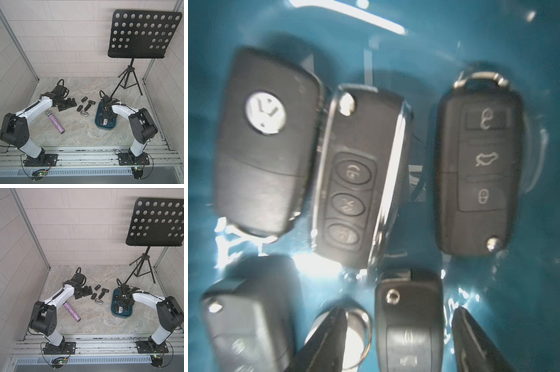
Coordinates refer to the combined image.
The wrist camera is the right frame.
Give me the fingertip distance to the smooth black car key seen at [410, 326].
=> That's about 11 millimeters.
